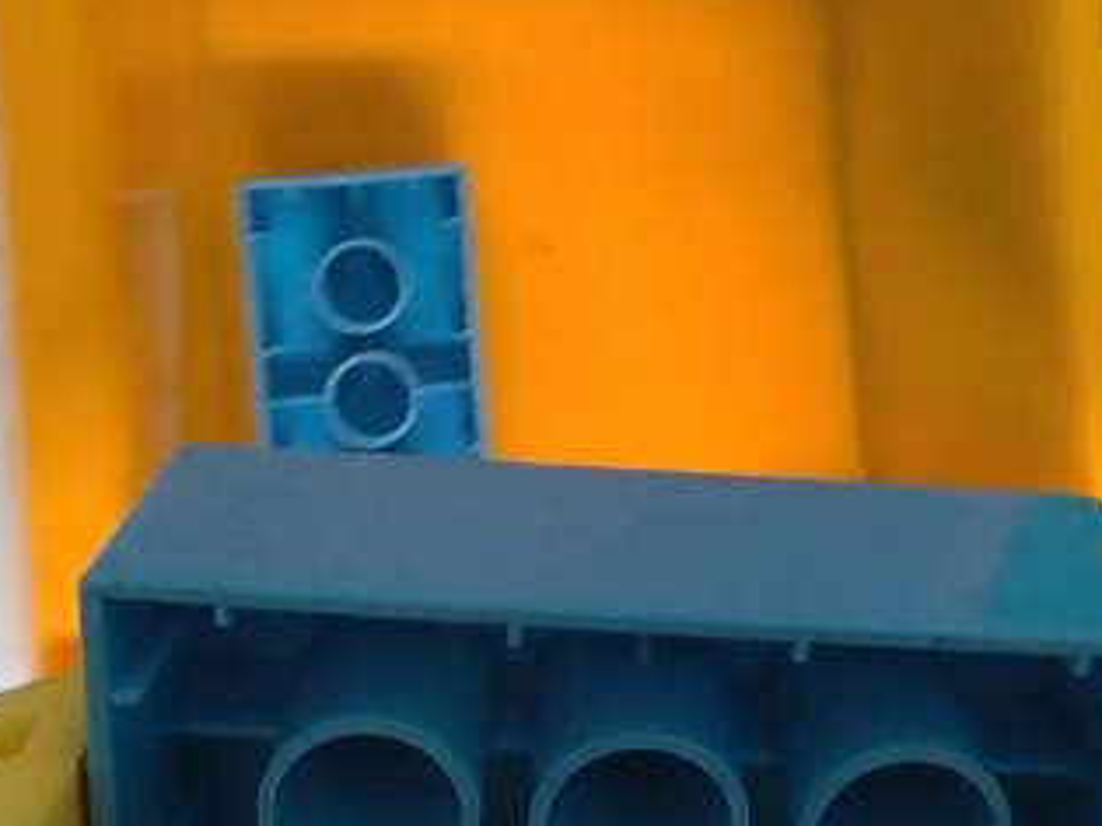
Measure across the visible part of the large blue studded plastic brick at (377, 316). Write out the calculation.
Actual span ≈ 3.0 cm
Opposite edges: (254, 326), (470, 309)
Span in pixels = sqrt((470 - 254)^2 + (326 - 309)^2) = 217 px
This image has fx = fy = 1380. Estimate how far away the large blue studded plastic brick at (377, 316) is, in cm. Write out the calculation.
Distance from the camera = focal length * actual span / span in pixels = 1380 * 3.0 / 217 = 19.1 cm
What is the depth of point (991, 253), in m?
0.168
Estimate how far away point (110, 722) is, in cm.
7.4
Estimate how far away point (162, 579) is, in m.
0.074
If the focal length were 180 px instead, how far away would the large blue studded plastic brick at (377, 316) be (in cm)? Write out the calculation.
Distance from the camera = focal length * actual span / span in pixels = 180 * 3.0 / 217 = 2.5 cm
